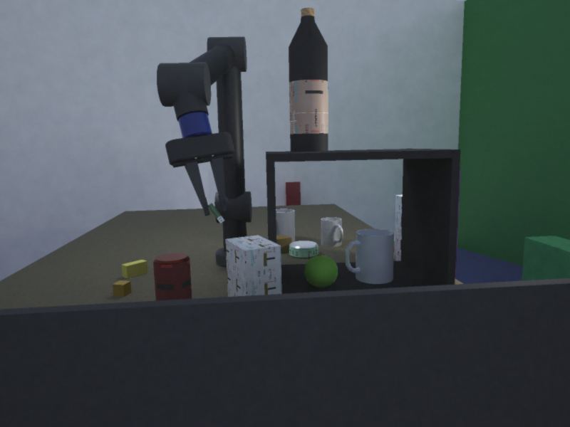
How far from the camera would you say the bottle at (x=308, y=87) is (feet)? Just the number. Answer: 3.1
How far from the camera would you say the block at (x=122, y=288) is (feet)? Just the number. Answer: 3.1
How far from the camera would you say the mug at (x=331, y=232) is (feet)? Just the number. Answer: 4.4
